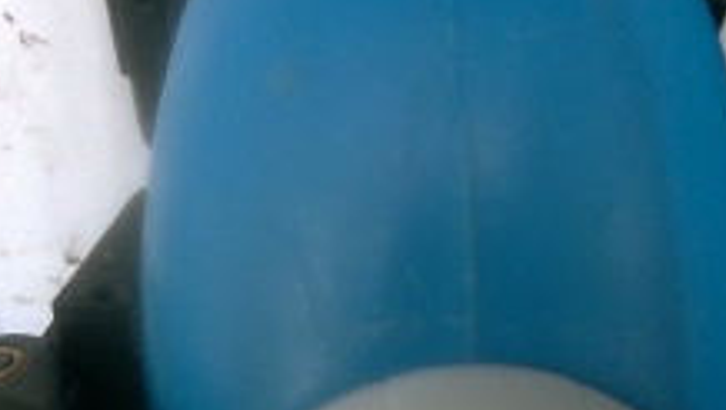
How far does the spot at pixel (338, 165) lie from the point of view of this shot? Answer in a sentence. It's roughly 6.8 centimetres from the lens.
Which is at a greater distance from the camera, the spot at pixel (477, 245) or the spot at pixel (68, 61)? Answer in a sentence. The spot at pixel (68, 61) is farther.
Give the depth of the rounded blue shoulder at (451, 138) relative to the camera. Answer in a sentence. The depth is 6.7 centimetres.
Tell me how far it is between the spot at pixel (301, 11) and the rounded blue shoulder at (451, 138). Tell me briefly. Somewhere around 1.9 centimetres.
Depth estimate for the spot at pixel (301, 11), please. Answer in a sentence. It's 7.0 centimetres away.
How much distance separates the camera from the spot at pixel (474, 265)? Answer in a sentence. I'd say 6.6 centimetres.
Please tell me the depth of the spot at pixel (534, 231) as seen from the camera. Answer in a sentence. Its depth is about 6.7 centimetres.
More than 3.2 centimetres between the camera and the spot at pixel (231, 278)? yes
